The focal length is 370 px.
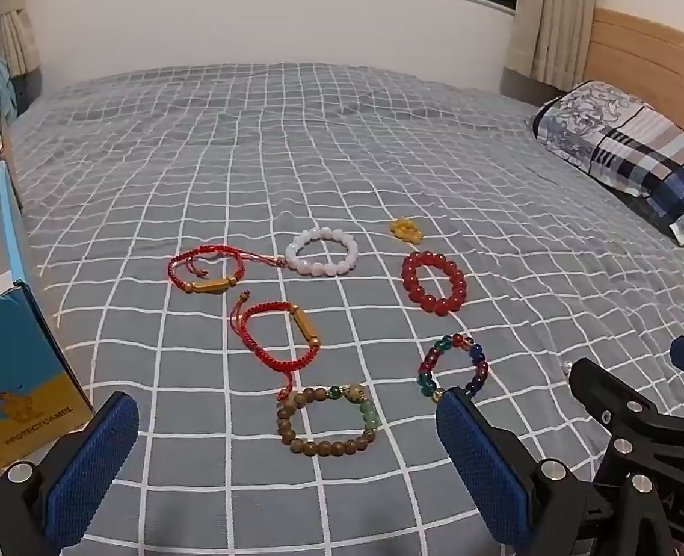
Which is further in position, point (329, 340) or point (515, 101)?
point (515, 101)

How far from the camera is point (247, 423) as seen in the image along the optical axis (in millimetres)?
208

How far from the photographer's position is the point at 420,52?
3.697 ft

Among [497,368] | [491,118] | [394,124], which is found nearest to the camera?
[497,368]

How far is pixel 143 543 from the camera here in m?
0.132

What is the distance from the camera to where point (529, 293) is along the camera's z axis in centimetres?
36.2

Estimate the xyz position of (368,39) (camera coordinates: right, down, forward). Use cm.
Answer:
(11.9, -81.0, 107.4)

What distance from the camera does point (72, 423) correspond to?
6.83 inches

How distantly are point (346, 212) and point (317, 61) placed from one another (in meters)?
0.928

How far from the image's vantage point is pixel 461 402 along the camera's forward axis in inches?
4.02

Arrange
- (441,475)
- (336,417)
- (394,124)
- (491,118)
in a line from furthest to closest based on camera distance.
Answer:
(491,118) > (394,124) > (336,417) > (441,475)

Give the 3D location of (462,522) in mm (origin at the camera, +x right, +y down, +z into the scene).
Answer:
(72, 131, 164)

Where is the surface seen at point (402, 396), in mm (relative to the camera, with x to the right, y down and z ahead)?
(43, 79, 241)

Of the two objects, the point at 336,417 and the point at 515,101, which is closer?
the point at 336,417

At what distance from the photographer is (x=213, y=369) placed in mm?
238

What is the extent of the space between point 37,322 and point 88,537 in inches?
4.66

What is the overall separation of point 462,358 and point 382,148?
523 millimetres

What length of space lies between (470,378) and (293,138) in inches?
22.67

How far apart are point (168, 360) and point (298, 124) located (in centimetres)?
66.9

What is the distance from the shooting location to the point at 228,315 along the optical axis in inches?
11.08

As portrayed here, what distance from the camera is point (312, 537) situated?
0.154m

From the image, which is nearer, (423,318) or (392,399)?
(392,399)

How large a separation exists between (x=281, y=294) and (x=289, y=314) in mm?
23
